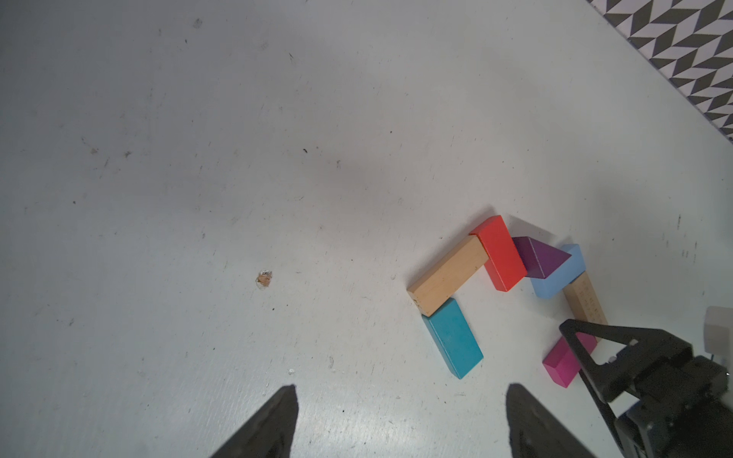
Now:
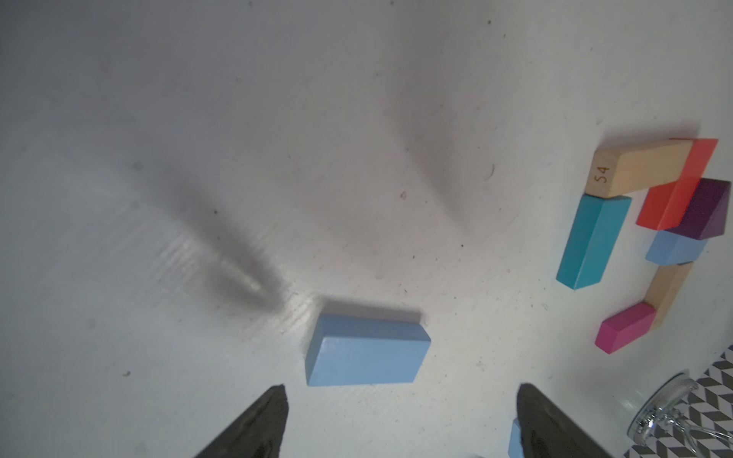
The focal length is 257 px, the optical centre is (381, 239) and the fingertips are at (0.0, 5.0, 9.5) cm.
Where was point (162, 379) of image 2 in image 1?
out of view
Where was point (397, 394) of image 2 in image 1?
out of view
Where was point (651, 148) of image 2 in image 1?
[442, 265]
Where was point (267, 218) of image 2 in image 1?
out of view
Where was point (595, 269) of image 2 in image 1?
[470, 353]
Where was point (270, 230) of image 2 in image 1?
out of view
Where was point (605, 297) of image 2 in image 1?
[520, 351]
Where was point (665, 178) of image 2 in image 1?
[474, 267]
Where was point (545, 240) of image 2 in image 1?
[415, 359]
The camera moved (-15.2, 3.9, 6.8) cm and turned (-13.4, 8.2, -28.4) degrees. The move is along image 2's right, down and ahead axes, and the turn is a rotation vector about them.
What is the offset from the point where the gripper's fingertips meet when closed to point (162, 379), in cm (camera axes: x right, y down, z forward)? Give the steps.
Same point in image 1: out of view, so can't triangulate
Estimated depth ≈ 10.8 cm
Right of the camera ≈ -9.3 cm
Down from the camera ≈ 5.5 cm
Offset = (right, down, depth) - fingertips = (-9.3, 5.5, 10.8) - (0.0, 5.0, 9.5) = (-9.3, 0.5, 1.3) cm
Between the fingers? no
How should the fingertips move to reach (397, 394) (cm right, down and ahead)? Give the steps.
Same point in image 1: out of view, so can't triangulate
Estimated depth ≈ 17.7 cm
Right of the camera ≈ 1.1 cm
Down from the camera ≈ 10.0 cm
Offset = (right, down, depth) - fingertips = (1.1, 10.0, 17.7) - (0.0, 5.0, 9.5) = (1.1, 5.0, 8.2) cm
Between the fingers? no
